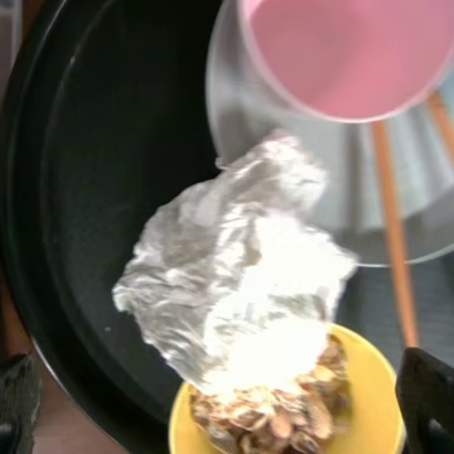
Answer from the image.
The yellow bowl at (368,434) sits 17.1 cm from the gripper's fingertips.
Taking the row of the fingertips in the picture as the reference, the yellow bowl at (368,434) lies below it.
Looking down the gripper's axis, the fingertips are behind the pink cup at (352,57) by 9.1 cm.
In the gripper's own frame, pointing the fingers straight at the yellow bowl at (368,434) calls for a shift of 8.0 cm right and 12.8 cm down.
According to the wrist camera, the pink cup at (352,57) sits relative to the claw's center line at 6.3 cm up.
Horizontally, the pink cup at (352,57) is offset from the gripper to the right.
